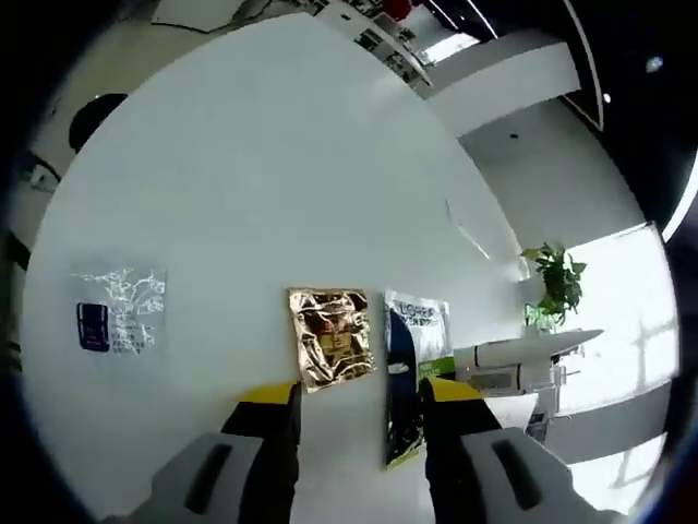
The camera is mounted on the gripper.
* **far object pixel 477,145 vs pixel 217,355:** Pixel 477,145.
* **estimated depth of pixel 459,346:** 10.3 in.
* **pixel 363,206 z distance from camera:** 7.7 in.
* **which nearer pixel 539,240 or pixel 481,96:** Pixel 481,96.
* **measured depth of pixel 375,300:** 7.0 in.
